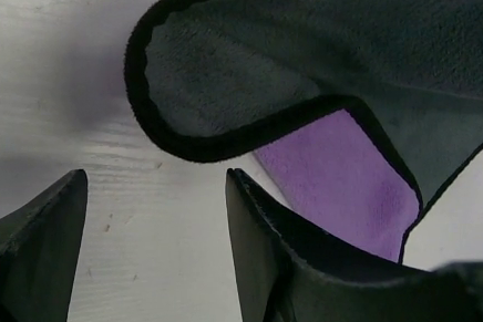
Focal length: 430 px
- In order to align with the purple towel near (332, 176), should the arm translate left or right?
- Right.
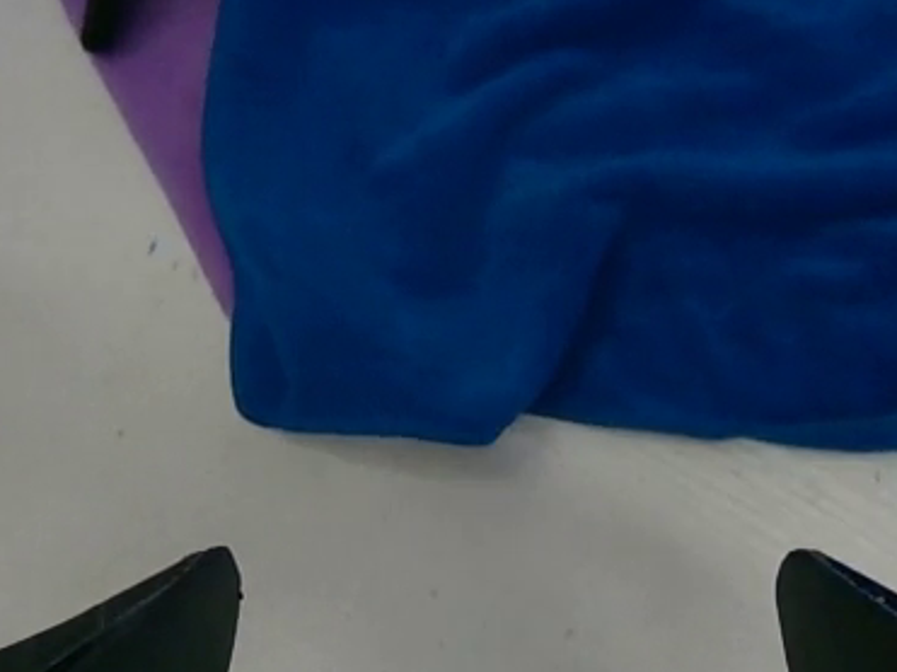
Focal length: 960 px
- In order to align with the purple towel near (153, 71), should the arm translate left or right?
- Left.
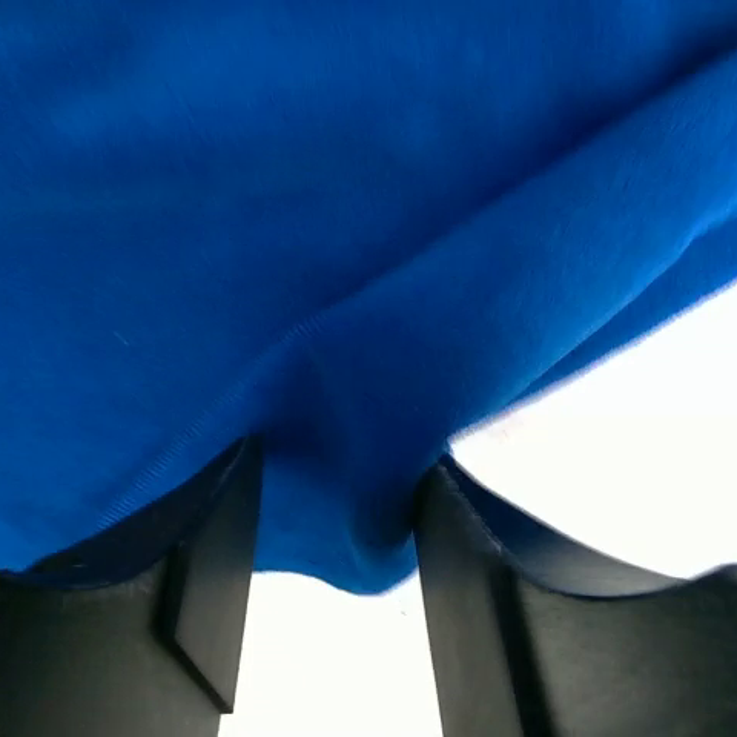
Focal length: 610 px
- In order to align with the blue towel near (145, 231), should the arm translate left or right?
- Left.
